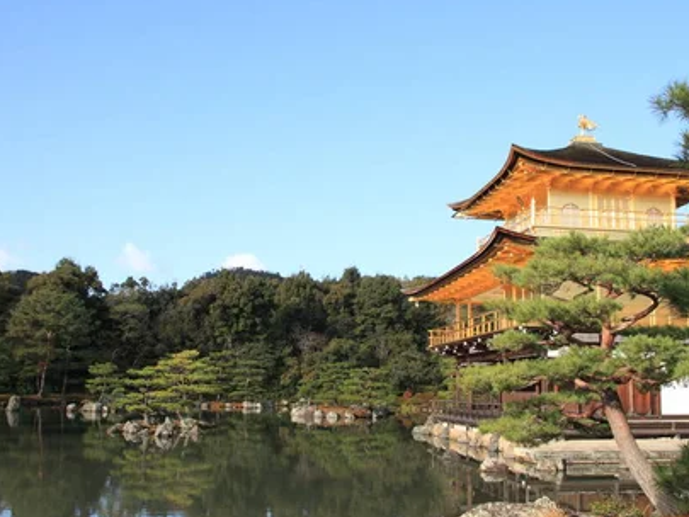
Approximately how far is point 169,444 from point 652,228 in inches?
618

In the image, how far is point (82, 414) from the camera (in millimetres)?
32341

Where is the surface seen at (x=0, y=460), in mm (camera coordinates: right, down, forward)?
(-7123, 4181, 17469)

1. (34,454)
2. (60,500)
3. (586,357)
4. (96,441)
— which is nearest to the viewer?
(586,357)

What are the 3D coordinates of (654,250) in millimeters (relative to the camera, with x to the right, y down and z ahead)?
(3201, -79, 8464)

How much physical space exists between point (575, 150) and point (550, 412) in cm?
1216

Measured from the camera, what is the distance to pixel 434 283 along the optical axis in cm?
2285

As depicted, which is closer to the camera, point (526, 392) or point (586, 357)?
point (586, 357)

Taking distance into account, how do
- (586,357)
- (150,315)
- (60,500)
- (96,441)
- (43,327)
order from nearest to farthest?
(586,357) → (60,500) → (96,441) → (43,327) → (150,315)

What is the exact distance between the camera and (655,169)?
1830 cm

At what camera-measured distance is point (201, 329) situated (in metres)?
43.5

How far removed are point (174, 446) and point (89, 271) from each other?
23.4 m

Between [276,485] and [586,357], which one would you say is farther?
[276,485]

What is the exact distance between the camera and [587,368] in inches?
325

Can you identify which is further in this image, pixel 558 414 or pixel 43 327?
pixel 43 327

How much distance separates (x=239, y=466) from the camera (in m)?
16.8

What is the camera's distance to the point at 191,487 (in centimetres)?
1404

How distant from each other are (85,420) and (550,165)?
19348 millimetres

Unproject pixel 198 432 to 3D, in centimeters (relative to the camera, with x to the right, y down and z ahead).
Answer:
(-425, 507, 2430)

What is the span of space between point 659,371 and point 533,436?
5.17 ft

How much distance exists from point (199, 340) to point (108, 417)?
12171 millimetres

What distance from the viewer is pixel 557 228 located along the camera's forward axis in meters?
18.3

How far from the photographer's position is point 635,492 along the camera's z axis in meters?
11.2
